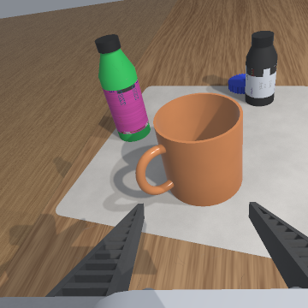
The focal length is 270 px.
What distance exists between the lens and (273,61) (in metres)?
0.379

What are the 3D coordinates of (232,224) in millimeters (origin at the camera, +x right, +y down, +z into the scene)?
(80, 72, 276)

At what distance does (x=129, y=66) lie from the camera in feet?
1.187

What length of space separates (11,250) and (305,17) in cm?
126.1

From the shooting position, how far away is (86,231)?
1.014 ft

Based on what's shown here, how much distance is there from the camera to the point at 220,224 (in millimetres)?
279

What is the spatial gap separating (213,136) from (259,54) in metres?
0.143

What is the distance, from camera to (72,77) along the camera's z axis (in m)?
2.370

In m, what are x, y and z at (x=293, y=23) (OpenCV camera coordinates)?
(0.349, -0.325, 0.665)

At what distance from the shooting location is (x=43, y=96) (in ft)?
7.166

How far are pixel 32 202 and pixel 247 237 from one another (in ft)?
4.014

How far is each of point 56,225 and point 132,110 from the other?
0.176m

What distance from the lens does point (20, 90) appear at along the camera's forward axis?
236.6 cm

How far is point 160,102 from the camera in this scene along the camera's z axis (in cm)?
49.5

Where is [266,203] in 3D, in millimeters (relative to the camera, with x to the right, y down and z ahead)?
(120, 53, 287)

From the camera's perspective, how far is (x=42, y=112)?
1.972 m

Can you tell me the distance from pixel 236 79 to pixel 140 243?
1.096ft
